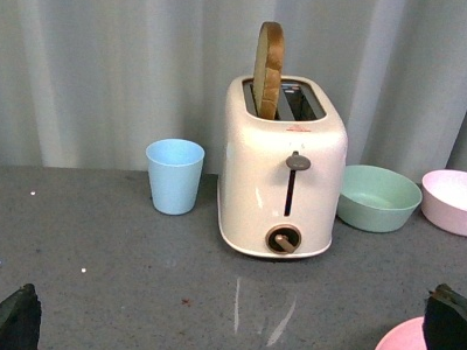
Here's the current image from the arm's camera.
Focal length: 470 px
The forward distance from the fingertips along the tool axis to the toaster is 0.36 m.
The side of the gripper that the toaster is on is the right.
